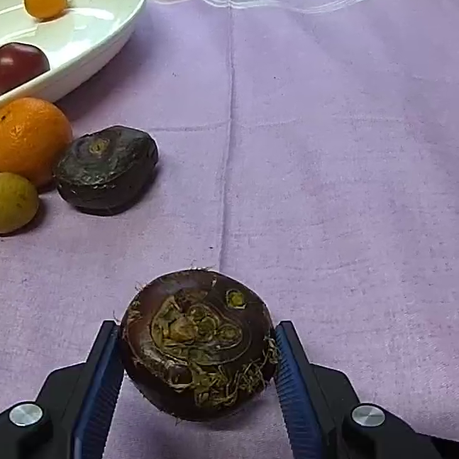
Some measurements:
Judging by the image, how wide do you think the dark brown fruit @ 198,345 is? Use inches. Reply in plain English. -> That'd be about 1.6 in.
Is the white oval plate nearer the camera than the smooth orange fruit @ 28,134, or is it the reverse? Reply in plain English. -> The smooth orange fruit is nearer the lens.
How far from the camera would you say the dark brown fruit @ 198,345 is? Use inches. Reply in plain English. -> Close to 4.2 in.
